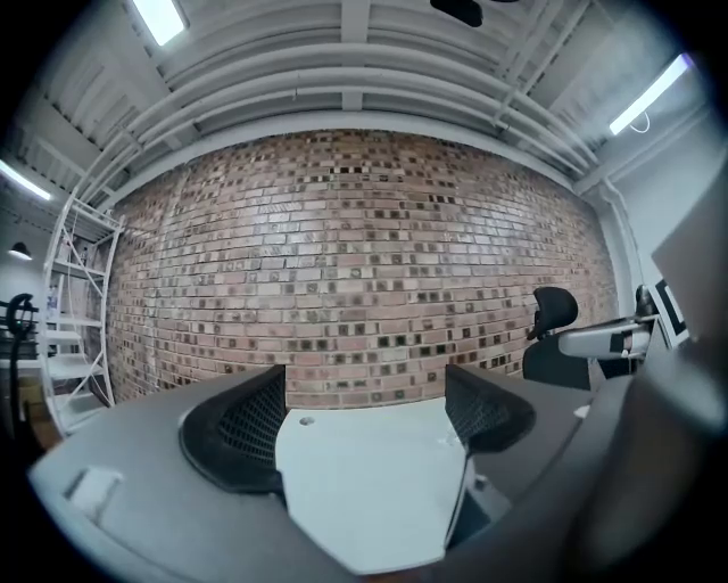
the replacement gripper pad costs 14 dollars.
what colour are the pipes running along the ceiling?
the pipes along the ceiling are white.

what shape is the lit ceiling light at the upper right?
a long, thin bar

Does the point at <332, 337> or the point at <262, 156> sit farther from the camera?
The point at <262, 156> is farther.

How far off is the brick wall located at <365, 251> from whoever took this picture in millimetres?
Maybe 745 millimeters.

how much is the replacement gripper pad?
14 dollars

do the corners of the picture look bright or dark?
dark, nearly black

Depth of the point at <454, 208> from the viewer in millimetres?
Maybe 825 millimeters.

